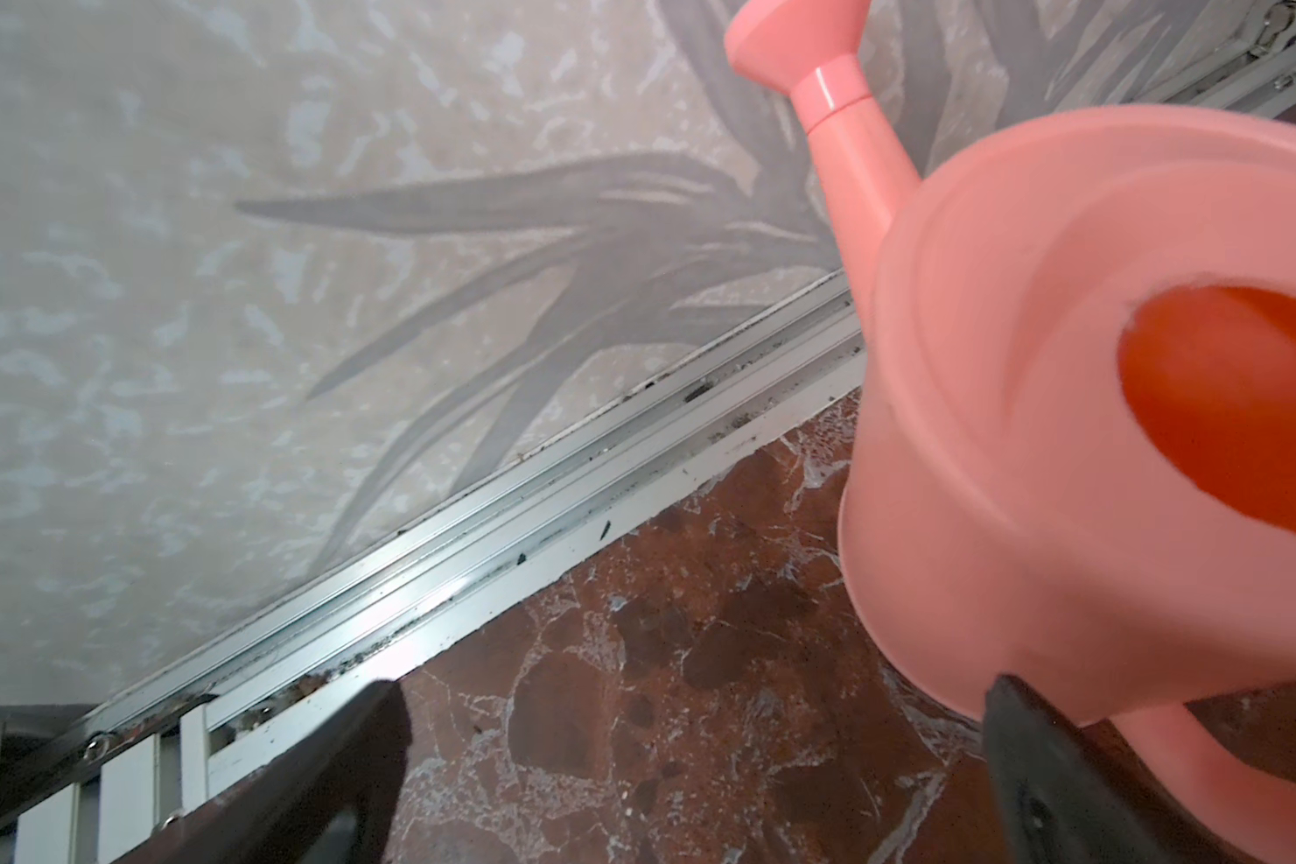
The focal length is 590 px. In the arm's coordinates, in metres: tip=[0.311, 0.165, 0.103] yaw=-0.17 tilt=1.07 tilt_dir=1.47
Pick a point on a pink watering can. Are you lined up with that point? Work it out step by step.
Pink watering can: pixel (1128, 449)
Going straight down, the gripper lands at: (729, 751)
Offset right in the image ≈ 0.065 m
Offset up in the image ≈ 0.026 m
Image right, in the arm's axes = (cos(yaw), sin(yaw)) = (cos(-0.17), sin(-0.17)) = (0.986, -0.169)
Image up, in the arm's axes = (-sin(yaw), cos(yaw)) = (0.169, 0.986)
Move = offset right × image right + offset up × image up = 0.065 × (0.986, -0.169) + 0.026 × (0.169, 0.986) = (0.068, 0.015) m
Goal = tip + move = (0.311, 0.165) + (0.068, 0.015) = (0.379, 0.180) m
Length of the move = √(0.068² + 0.015²) = 0.070 m
Lined up (within 0.02 m)? 0.070 ≥ 0.02, so no
